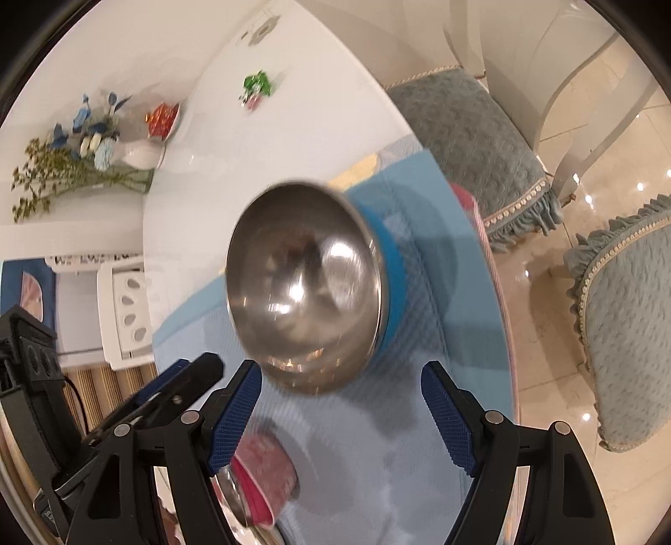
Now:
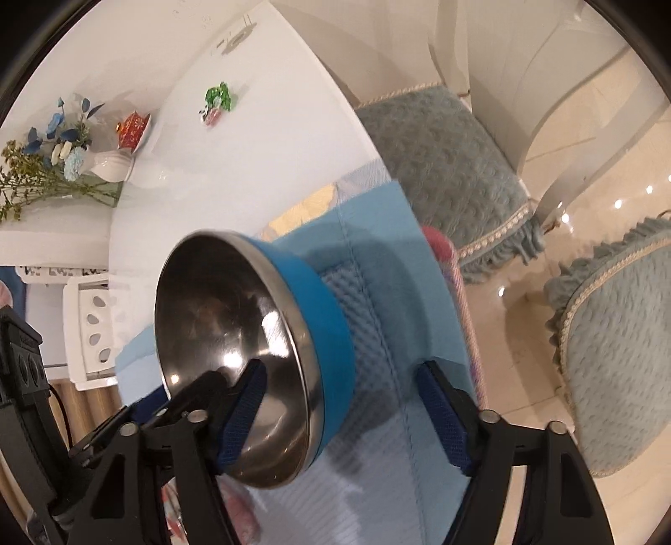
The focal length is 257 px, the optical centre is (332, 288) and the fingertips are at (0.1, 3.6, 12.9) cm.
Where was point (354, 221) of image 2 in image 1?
[397, 182]
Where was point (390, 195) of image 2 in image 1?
[425, 162]
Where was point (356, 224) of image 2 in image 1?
[399, 185]
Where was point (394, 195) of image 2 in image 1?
[428, 161]
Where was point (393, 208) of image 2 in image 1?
[428, 172]
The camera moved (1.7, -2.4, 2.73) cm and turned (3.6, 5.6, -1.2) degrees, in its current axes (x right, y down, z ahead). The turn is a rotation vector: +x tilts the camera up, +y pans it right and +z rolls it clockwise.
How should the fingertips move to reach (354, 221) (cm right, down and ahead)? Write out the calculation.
Same point in image 1: (397, 182)
Lens distortion: too large to triangulate
Estimated depth ≈ 13.8 cm
Right of the camera = (x − centre x) × depth ÷ focal length = (354 − 332) × 13.8 ÷ 257 = 1.2 cm
Down from the camera = (y − centre y) × depth ÷ focal length = (221 − 288) × 13.8 ÷ 257 = -3.6 cm
From the fingertips = (right, down, depth) − fingertips = (1.2, -3.6, 13.8) − (0.1, 3.6, 12.9) = (1.1, -7.2, 0.9) cm
Between the fingers? no
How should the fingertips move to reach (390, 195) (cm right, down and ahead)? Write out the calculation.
Same point in image 1: (425, 162)
Lens distortion: too large to triangulate
Estimated depth ≈ 12.9 cm
Right of the camera ≈ 3.1 cm
Down from the camera ≈ -4.9 cm
From the fingertips = (right, down, depth) − fingertips = (3.1, -4.9, 12.9) − (0.1, 3.6, 12.9) = (3.0, -8.5, 0.0) cm
Between the fingers? no
